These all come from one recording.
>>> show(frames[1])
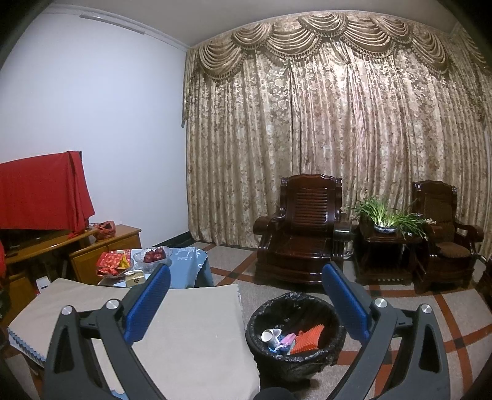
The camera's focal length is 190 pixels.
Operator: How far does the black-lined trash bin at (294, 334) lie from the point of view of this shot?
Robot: about 59 cm
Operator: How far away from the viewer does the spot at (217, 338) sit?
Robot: about 55 cm
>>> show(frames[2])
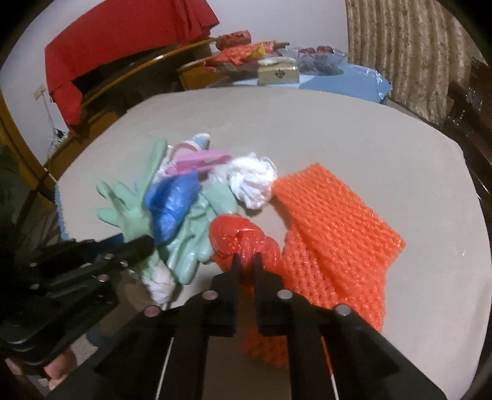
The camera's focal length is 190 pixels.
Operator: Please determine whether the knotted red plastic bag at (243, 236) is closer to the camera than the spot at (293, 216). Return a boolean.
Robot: true
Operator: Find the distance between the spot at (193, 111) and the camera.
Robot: about 44 cm
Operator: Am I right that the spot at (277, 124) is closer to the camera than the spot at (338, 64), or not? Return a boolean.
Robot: true
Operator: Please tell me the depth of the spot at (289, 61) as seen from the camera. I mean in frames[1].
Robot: about 187 cm
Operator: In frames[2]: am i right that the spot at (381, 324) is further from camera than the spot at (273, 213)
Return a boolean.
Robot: false
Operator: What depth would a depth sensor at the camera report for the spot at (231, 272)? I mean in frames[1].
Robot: about 201 cm
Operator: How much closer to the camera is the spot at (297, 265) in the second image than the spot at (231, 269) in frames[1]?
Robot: 191 cm
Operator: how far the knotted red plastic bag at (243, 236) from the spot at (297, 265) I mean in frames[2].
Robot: about 5 cm
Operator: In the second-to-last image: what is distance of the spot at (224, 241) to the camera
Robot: about 282 cm
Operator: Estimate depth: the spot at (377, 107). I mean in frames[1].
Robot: about 158 cm
